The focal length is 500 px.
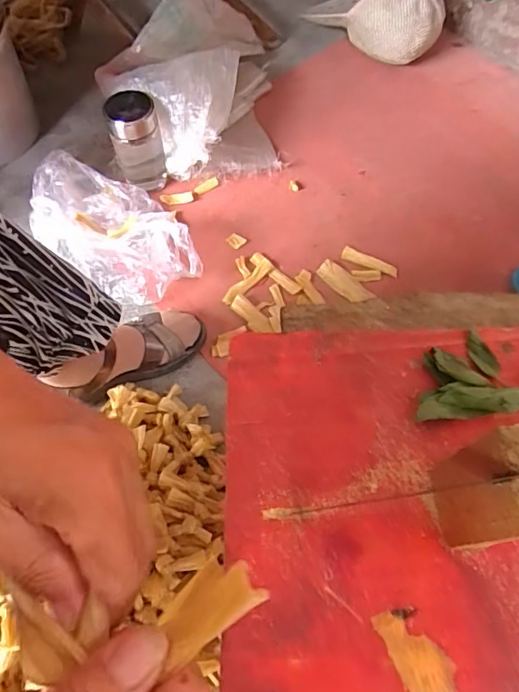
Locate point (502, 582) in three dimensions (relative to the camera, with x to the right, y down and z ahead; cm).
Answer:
(10.0, 9.7, 21.0)

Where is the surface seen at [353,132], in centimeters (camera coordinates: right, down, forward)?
(17.0, -38.7, 89.9)

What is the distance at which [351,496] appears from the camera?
226 mm

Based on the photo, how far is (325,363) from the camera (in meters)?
0.25

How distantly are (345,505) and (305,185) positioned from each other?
2.365ft

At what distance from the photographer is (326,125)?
90.3cm

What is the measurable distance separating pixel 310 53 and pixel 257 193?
1.263ft

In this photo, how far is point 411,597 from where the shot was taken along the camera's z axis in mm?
209

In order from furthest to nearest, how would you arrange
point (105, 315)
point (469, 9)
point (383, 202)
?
point (469, 9) > point (383, 202) > point (105, 315)

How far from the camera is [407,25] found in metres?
0.89

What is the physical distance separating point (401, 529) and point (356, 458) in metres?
0.04

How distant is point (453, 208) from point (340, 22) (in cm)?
44.2

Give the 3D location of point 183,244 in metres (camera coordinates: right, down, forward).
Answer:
(-0.111, -0.148, 0.728)

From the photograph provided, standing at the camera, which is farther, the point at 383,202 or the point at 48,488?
the point at 383,202

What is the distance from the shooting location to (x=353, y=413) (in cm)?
24.2

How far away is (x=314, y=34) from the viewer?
0.99 metres

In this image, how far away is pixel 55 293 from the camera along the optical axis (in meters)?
0.44

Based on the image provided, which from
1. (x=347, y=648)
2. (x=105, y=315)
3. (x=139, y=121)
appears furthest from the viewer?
(x=139, y=121)

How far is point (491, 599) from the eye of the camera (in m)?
0.21

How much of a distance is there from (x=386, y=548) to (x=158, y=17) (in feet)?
2.68

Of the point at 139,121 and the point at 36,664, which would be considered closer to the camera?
the point at 36,664

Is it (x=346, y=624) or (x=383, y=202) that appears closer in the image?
(x=346, y=624)
